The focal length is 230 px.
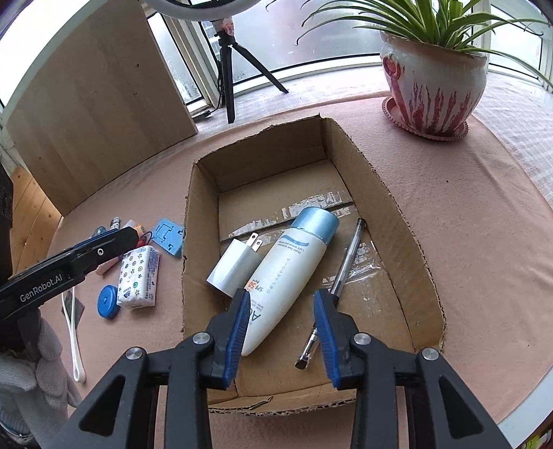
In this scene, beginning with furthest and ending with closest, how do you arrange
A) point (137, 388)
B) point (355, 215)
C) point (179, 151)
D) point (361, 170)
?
point (179, 151) → point (355, 215) → point (361, 170) → point (137, 388)

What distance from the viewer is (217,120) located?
0.44m

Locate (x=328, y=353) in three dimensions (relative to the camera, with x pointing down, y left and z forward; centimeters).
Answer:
(4.8, -1.9, 7.4)

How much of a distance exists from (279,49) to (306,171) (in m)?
0.40

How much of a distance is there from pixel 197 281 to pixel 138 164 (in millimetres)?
417

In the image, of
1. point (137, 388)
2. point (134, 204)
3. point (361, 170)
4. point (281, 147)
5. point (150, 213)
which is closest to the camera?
point (137, 388)

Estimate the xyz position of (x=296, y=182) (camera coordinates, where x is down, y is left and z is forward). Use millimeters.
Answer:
(-49, -23, 260)

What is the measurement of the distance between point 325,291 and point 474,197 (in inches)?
8.98

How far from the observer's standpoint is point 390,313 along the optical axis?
0.15 metres

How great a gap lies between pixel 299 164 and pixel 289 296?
168mm

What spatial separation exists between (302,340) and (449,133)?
324mm

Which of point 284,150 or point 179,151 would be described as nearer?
point 284,150

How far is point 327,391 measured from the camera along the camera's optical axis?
0.12 m

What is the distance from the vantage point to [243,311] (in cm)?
9.6

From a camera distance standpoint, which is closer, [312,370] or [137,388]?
[137,388]

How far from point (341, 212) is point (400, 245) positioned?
83 millimetres

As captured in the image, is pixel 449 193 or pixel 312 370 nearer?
pixel 312 370

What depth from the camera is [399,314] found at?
0.15 metres

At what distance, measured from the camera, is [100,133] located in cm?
36.9

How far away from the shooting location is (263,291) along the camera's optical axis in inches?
6.53

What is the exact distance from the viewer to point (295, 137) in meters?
0.25

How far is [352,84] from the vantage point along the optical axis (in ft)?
1.30

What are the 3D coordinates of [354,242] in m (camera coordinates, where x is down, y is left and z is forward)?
(0.016, -0.070, 0.195)
